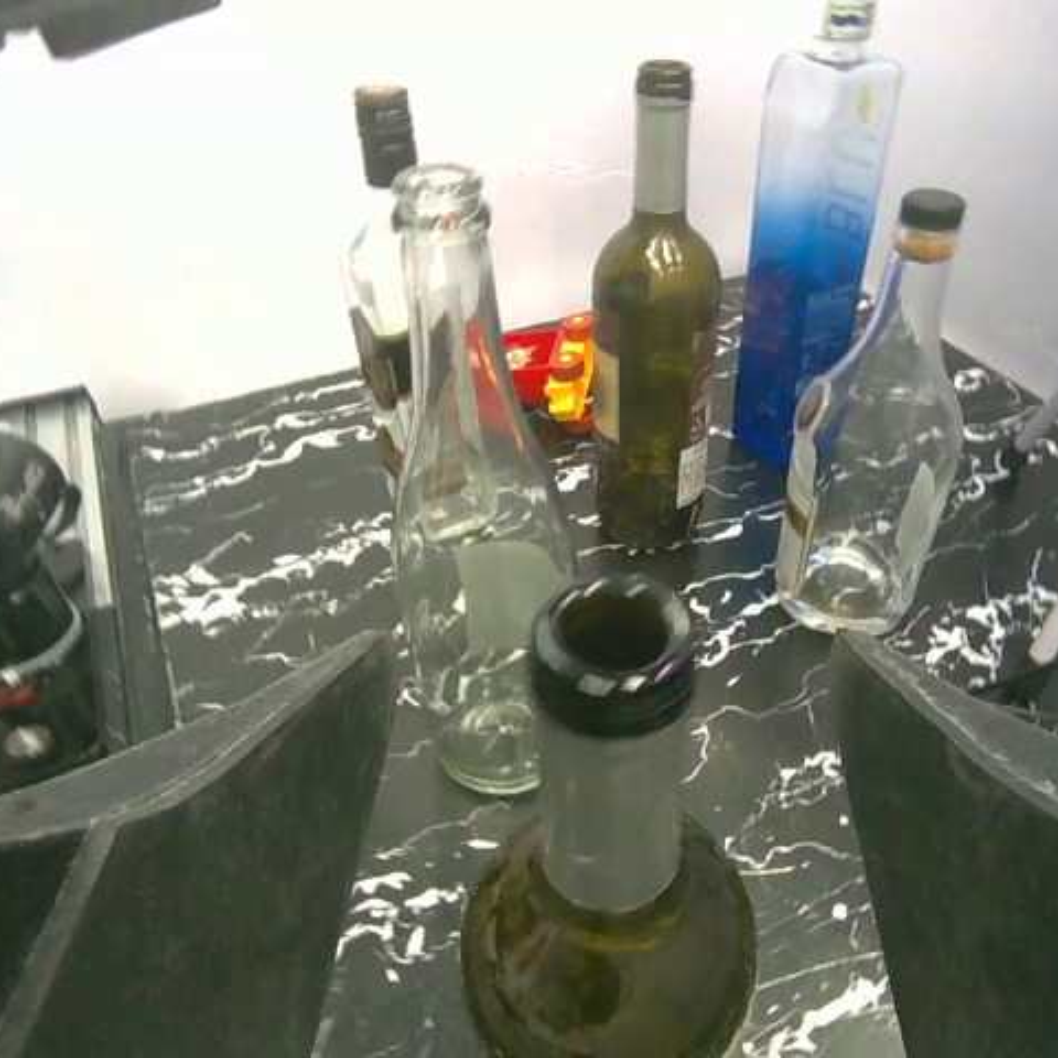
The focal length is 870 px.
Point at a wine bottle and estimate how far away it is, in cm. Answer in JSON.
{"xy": [655, 270], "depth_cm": 46.6}
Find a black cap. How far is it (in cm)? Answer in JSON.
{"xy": [931, 208], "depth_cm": 38.7}
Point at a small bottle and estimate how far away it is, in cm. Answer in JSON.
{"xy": [876, 452], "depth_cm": 44.2}
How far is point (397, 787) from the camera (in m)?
0.448
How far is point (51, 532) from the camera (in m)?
0.489
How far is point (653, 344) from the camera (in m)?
0.484
